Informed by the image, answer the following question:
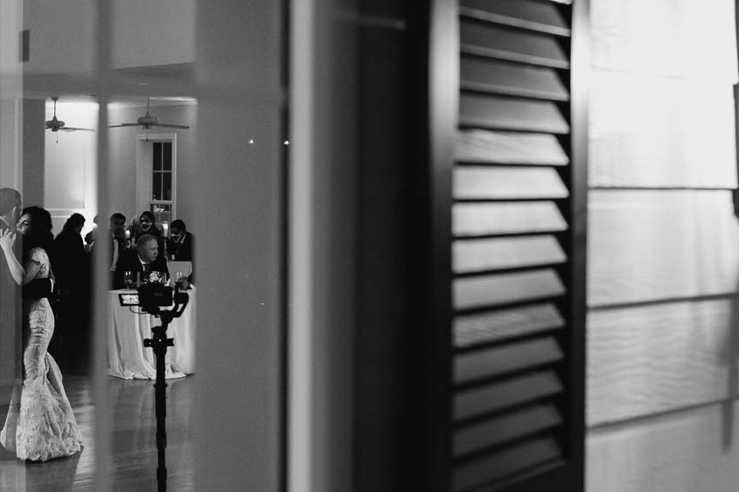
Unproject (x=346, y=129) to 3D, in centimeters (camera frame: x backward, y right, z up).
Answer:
(-108, -2, 11)

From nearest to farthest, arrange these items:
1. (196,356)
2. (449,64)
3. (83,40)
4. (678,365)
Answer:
(449,64)
(196,356)
(678,365)
(83,40)

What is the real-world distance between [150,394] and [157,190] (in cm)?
381

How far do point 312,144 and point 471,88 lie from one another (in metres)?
0.17

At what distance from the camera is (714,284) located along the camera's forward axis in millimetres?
1558

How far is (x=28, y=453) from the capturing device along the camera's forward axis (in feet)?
16.3

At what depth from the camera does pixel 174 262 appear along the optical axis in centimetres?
149

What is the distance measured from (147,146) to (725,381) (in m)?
1.18

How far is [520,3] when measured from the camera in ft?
3.83

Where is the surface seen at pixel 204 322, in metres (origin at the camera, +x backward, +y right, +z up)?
(-1.24, -0.19, -0.09)

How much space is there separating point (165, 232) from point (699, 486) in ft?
3.05

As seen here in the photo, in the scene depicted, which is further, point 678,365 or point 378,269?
point 678,365

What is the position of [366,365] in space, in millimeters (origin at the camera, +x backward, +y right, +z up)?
(-1074, -4, -116)

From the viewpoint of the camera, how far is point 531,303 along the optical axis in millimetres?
1188

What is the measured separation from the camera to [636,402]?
1.43 metres

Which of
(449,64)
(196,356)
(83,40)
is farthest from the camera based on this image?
(83,40)

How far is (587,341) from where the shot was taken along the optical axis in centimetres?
133

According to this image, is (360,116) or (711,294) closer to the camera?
(360,116)

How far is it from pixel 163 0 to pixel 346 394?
3.07ft

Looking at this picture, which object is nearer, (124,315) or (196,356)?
(196,356)

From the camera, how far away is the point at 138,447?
4.33 m

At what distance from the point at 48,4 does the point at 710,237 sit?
4.83 meters

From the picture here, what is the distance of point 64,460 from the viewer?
5.17 meters
